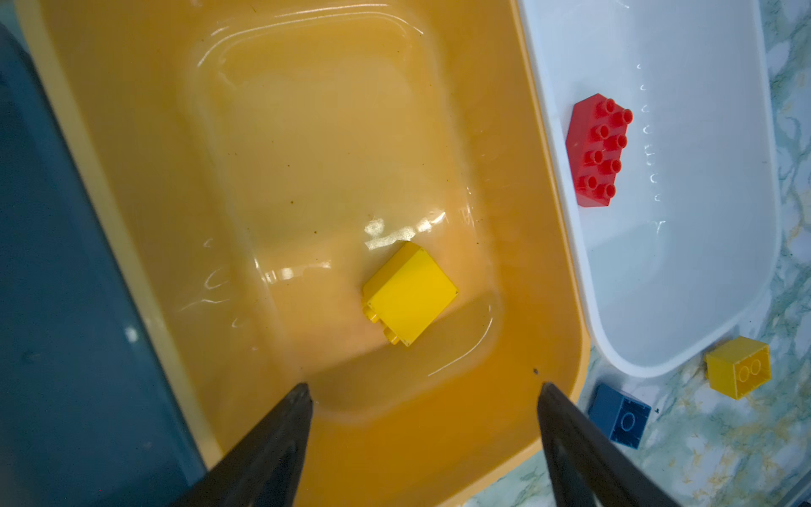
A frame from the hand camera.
**Considering only the image's vertical axis, to reach the blue lego at pixel (618, 412), which way does the yellow lego at pixel (409, 291) need to move?
(a) down
(b) up**
a

**Relative to the yellow lego at pixel (409, 291), is the blue lego at pixel (618, 412) on the left or the right in the image?
(a) right
(b) left**
a

